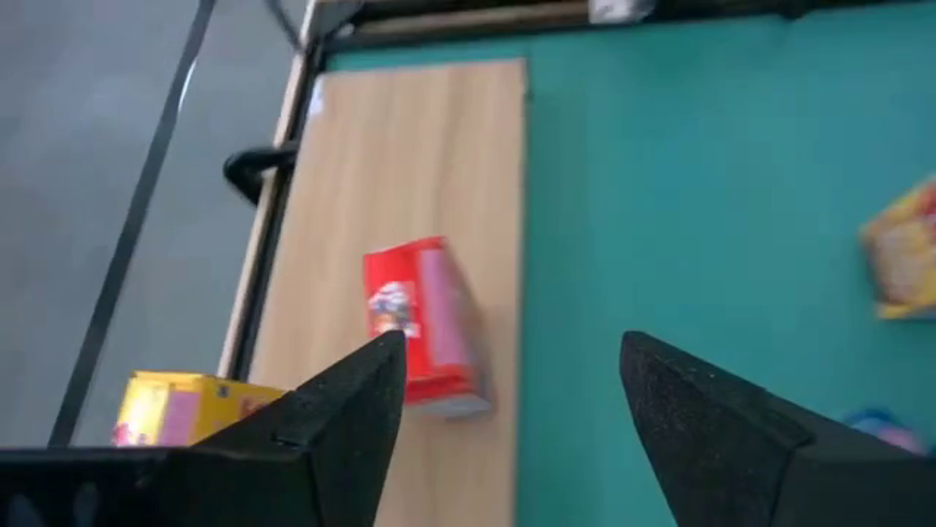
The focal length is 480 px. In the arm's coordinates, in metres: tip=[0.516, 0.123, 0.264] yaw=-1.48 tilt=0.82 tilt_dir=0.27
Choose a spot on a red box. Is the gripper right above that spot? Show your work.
Red box: pixel (420, 300)
Where the gripper would land: (556, 450)
Error right in the image ~ -0.049 m
Error up in the image ~ 0.049 m
Image right, in the arm's axes = (cos(yaw), sin(yaw)) = (cos(-1.48), sin(-1.48)) = (0.091, -0.996)
Image up, in the arm's axes = (-sin(yaw), cos(yaw)) = (0.996, 0.091)
Move = error right * image right + error up * image up = -0.049 * (0.091, -0.996) + 0.049 * (0.996, 0.091) = (0.044, 0.053) m
Target = tip + move = (0.516, 0.123) + (0.044, 0.053) = (0.560, 0.176) m
Length of the move = sqrt(0.044**2 + 0.053**2) = 0.069 m
Lined up (within 0.02 m)? 0.069 >= 0.02, so no
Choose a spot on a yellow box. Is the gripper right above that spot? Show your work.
Yellow box: pixel (898, 234)
Where the gripper would land: (556, 450)
Error right in the image ~ 0.239 m
Error up in the image ~ 0.126 m
Image right, in the arm's axes = (cos(yaw), sin(yaw)) = (cos(-1.48), sin(-1.48)) = (0.091, -0.996)
Image up, in the arm's axes = (-sin(yaw), cos(yaw)) = (0.996, 0.091)
Move = error right * image right + error up * image up = 0.239 * (0.091, -0.996) + 0.126 * (0.996, 0.091) = (0.147, -0.227) m
Target = tip + move = (0.516, 0.123) + (0.147, -0.227) = (0.663, -0.104) m
Length of the move = sqrt(0.147**2 + (-0.227)**2) = 0.270 m
Lined up (within 0.02 m)? 0.270 >= 0.02, so no
